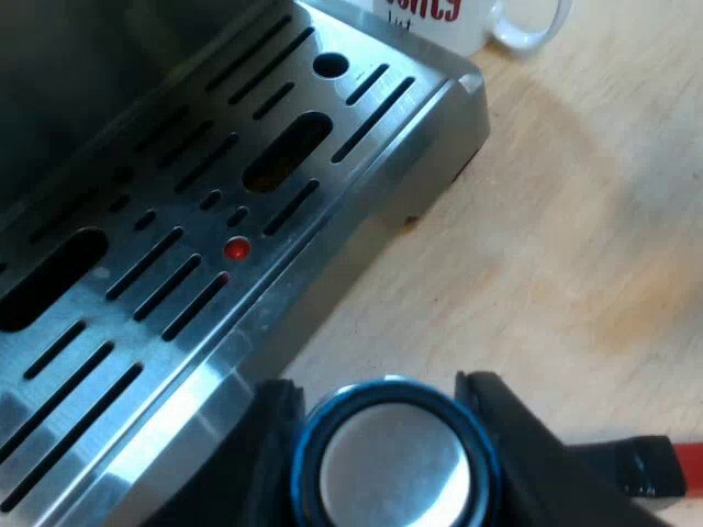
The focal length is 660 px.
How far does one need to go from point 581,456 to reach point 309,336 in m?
0.14

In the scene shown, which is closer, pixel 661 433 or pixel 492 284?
pixel 661 433

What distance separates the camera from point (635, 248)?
352 mm

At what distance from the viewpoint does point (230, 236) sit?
28.8 cm

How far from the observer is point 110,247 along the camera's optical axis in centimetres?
28.6

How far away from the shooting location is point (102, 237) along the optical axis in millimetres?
291

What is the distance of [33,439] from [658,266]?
29.8cm

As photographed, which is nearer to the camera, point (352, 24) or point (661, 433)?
point (661, 433)

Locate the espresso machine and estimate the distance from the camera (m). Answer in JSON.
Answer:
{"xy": [220, 221], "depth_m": 0.293}

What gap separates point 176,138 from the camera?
31.7 cm

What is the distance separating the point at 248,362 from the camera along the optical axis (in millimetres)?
269

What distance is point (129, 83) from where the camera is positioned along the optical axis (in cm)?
31.6

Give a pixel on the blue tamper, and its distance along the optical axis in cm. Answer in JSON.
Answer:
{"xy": [386, 461], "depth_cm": 8.1}

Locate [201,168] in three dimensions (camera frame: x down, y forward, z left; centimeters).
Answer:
(-5.2, 31.0, 7.4)

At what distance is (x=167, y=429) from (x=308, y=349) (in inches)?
3.56

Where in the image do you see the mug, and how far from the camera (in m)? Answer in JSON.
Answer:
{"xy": [483, 21], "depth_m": 0.407}

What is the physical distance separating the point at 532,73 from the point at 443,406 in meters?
0.38

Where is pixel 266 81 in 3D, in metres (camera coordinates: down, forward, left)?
(-0.100, 0.337, 0.047)

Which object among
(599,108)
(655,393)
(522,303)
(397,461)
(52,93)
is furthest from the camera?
(599,108)

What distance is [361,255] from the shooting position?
0.31 metres
